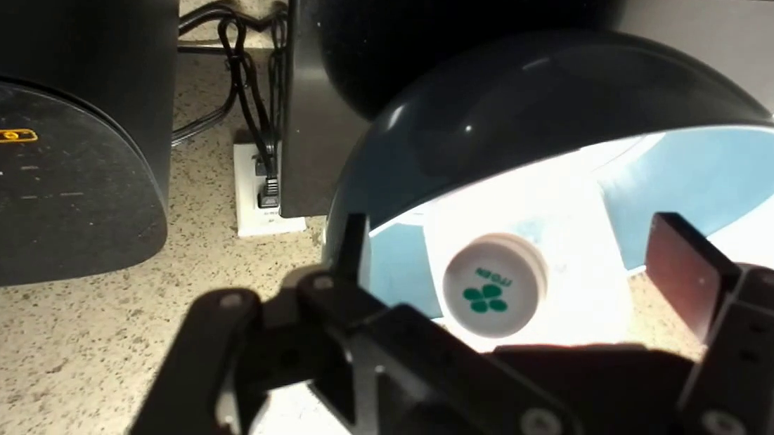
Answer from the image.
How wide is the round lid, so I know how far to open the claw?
33 millimeters
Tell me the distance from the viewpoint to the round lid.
156 millimeters
